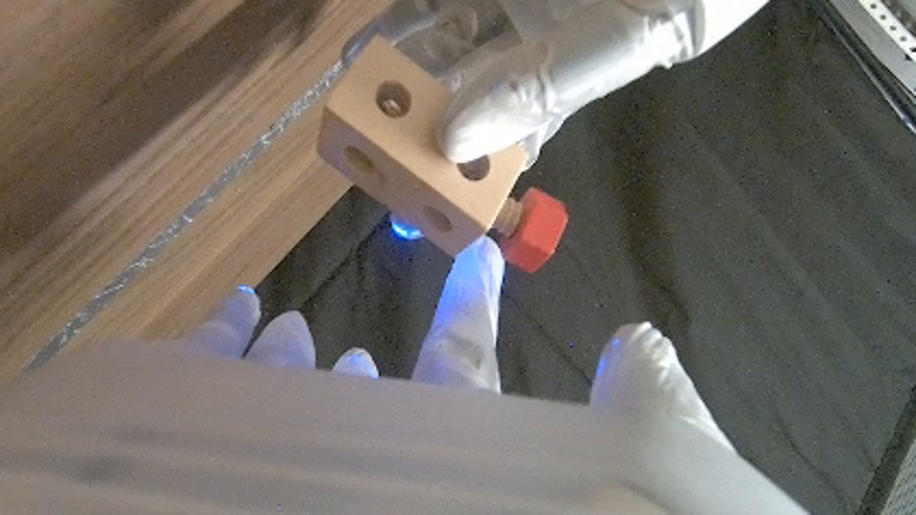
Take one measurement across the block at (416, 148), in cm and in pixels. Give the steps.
Actual span ≈ 6.3 cm
Endpoints: (335, 85), (496, 210)
Apparent span = √((496 − 335)² + (210 − 85)²) = 204 px
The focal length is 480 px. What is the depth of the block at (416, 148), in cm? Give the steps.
Depth = focal length × actual span / apparent span = 480 × 6.3 / 204 = 14.8 cm
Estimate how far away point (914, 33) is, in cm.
143.6
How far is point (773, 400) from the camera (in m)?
0.66
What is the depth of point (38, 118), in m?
0.16
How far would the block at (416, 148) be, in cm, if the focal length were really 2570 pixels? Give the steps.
Depth = focal length × actual span / apparent span = 2570 × 6.3 / 204 = 79.4 cm
